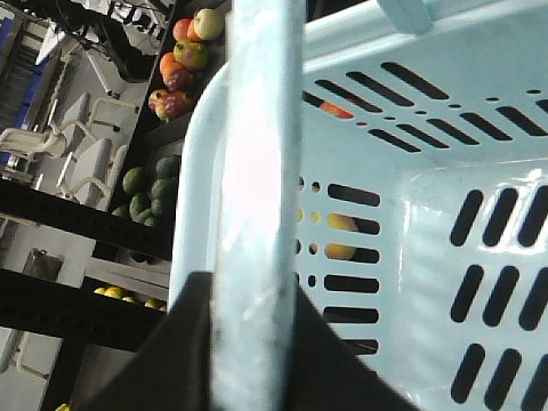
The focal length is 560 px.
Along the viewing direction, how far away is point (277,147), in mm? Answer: 89 mm
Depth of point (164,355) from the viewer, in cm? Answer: 8.3 cm
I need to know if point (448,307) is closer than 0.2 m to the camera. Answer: no
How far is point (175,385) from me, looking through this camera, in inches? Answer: 3.0 in
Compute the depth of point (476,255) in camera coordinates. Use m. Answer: 0.314 m
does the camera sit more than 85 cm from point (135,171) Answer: yes
